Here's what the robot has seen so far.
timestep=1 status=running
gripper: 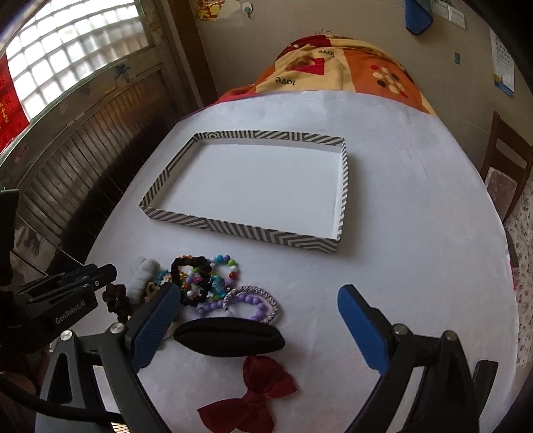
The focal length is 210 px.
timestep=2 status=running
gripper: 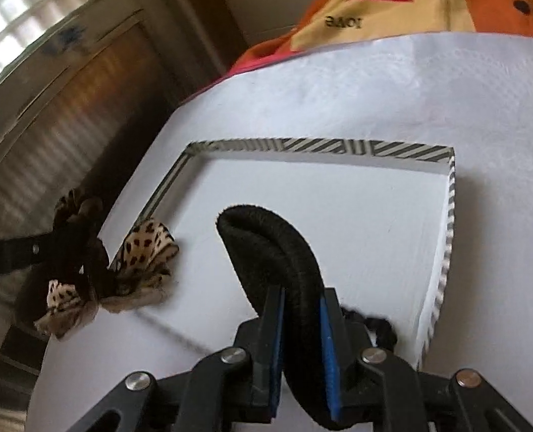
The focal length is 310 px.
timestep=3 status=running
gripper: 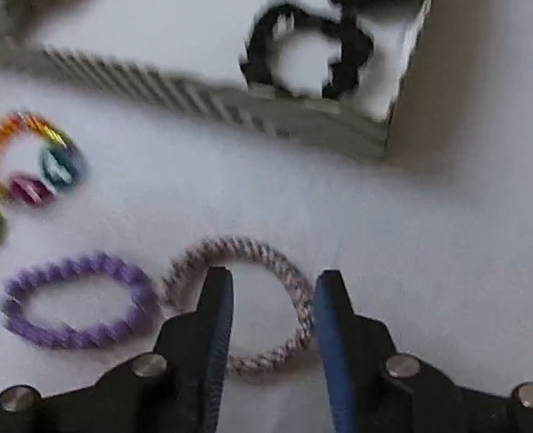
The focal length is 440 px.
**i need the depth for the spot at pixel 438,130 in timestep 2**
27.5 centimetres

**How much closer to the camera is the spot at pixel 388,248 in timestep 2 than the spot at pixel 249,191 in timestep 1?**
9.6 centimetres

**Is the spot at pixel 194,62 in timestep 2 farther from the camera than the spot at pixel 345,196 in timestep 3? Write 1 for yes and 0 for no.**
1

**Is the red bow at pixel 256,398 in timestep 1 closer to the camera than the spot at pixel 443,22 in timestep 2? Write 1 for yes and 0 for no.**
1

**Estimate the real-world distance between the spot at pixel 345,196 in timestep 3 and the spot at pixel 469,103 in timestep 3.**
7.4 centimetres

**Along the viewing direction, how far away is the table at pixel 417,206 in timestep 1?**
28.2 centimetres

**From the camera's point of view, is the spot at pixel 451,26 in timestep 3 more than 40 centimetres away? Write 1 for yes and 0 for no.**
0

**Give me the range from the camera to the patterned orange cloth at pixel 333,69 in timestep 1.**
44.1 centimetres

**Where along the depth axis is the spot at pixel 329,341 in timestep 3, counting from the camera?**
9.3 centimetres

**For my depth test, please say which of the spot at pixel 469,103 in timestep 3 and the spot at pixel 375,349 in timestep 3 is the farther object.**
the spot at pixel 469,103 in timestep 3

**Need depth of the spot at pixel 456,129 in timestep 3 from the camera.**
17.8 centimetres

